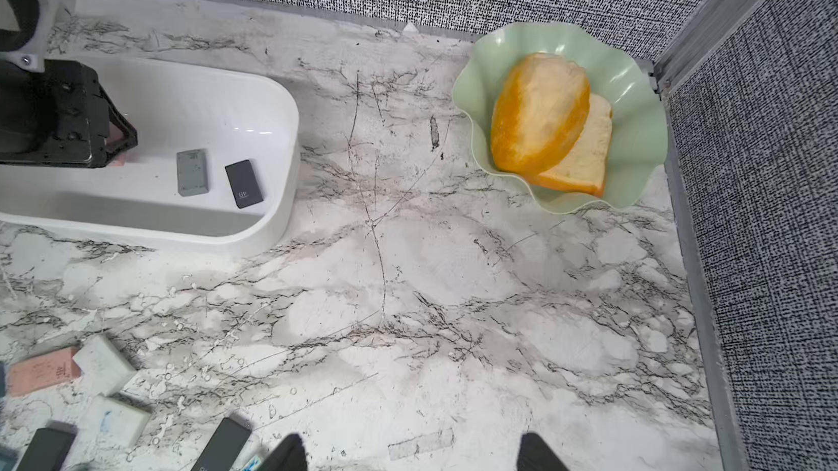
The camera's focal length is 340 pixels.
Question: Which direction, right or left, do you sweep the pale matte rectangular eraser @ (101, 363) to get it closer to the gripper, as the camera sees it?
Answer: right

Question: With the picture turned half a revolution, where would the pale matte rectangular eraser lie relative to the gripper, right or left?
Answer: right

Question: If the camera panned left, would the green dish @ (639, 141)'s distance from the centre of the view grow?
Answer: yes

